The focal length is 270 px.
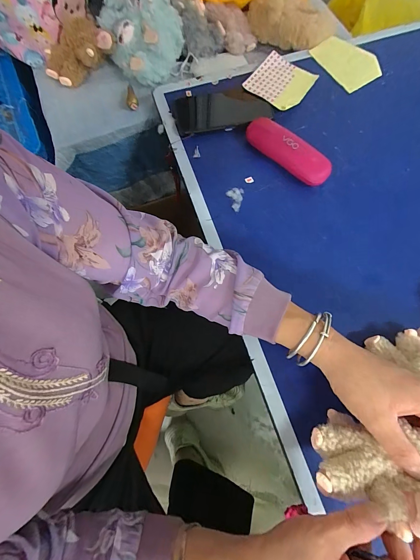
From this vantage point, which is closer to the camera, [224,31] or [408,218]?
[408,218]

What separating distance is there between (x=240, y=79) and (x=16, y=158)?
43.7cm

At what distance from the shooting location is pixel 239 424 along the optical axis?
0.82 meters

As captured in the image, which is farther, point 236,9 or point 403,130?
point 236,9

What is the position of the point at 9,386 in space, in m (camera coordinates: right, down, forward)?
(-0.157, 0.083, 0.211)

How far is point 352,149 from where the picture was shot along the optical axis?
451 mm

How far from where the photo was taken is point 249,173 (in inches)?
17.06

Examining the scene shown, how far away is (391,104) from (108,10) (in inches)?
22.36

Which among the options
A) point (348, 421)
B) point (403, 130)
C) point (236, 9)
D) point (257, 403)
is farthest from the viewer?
point (257, 403)

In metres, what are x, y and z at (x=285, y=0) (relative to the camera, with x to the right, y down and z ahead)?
(0.134, -0.497, 0.480)

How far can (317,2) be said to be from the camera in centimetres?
51.1

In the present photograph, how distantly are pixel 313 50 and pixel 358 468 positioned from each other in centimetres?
66.1

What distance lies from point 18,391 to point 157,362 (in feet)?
0.86

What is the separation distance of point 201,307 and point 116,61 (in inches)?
20.31

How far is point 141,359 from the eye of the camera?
458 millimetres

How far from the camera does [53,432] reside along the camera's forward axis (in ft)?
0.84

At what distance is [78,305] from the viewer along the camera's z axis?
279mm

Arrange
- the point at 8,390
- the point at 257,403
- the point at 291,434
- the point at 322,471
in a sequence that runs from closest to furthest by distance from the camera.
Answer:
the point at 8,390 < the point at 322,471 < the point at 291,434 < the point at 257,403

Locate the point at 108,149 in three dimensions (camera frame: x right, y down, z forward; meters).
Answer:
(-0.194, -0.249, 0.516)

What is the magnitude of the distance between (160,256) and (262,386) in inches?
8.27

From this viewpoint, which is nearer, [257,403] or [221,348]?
[221,348]

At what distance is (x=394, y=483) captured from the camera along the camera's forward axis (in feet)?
0.79

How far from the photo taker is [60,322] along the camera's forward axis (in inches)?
10.12
